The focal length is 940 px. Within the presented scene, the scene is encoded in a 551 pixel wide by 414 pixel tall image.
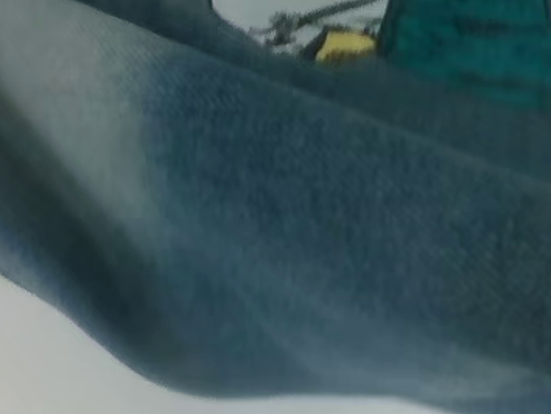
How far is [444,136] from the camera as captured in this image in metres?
0.275

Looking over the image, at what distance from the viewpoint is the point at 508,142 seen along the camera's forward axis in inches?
10.67

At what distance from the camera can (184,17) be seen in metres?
0.297

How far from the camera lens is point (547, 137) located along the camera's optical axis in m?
0.269

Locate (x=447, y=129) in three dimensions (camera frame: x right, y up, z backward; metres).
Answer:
(0.050, 0.023, -0.275)

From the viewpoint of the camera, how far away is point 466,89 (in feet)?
0.903

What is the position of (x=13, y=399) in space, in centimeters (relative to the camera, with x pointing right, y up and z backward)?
(-8.1, -6.0, -30.2)

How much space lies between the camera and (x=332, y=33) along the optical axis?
285 millimetres

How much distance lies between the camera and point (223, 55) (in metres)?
0.293

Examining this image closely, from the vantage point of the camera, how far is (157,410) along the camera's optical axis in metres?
0.291

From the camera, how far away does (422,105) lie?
27.7cm

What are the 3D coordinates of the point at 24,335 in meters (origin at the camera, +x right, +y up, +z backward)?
(-0.078, -0.040, -0.304)

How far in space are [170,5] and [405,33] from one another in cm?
7.4

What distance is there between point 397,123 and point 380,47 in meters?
0.024
